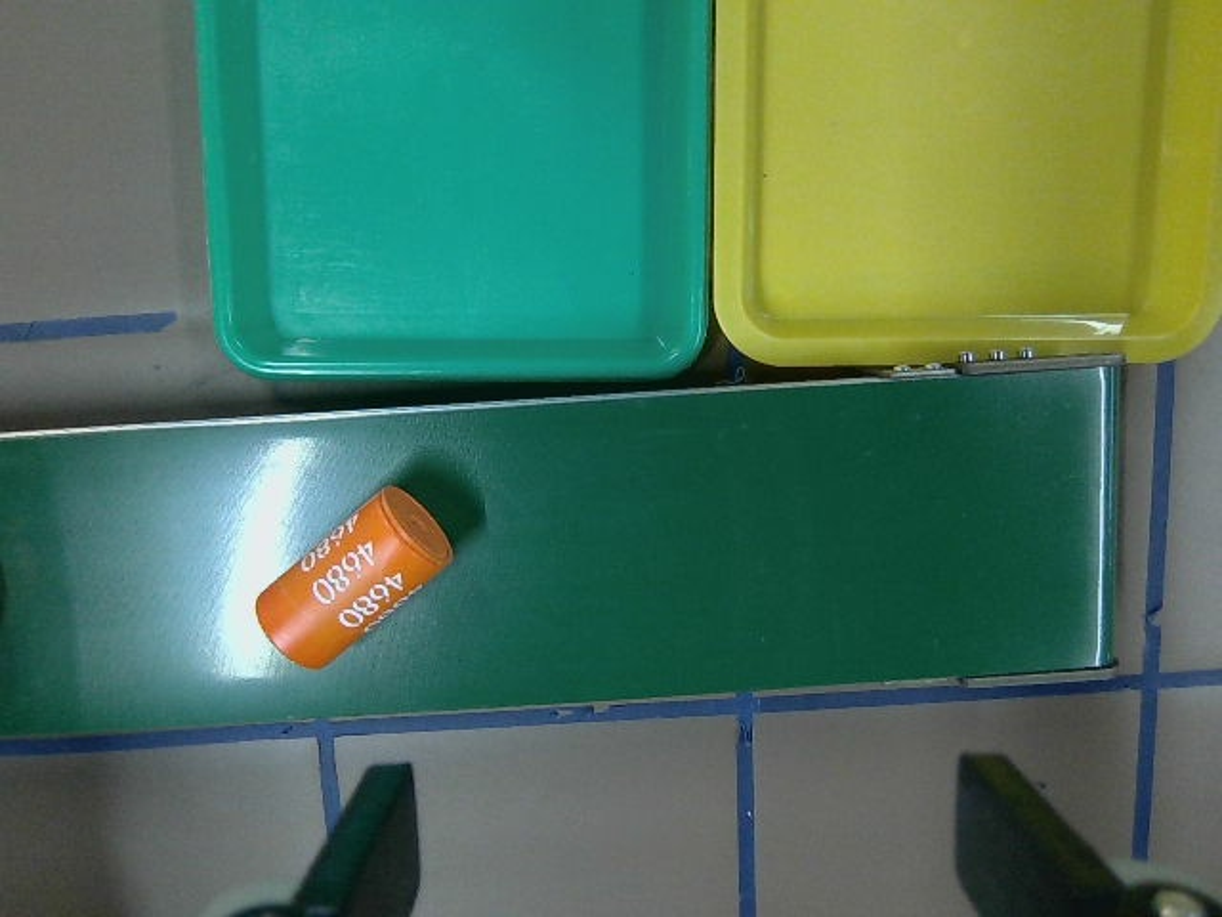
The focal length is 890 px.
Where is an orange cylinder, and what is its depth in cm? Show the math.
Location: (388, 549)
Opposite edges: (275, 645), (428, 515)
Size in pixels = sqrt((428 - 275)^2 + (645 - 515)^2) = 201 px
Real size: about 9.1 cm
Distance from the camera = focal length * real size / size in pixels = 890 * 9.1 / 201 = 40.3 cm
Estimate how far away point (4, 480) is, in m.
0.418
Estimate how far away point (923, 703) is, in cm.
51.3
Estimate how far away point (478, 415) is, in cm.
41.8
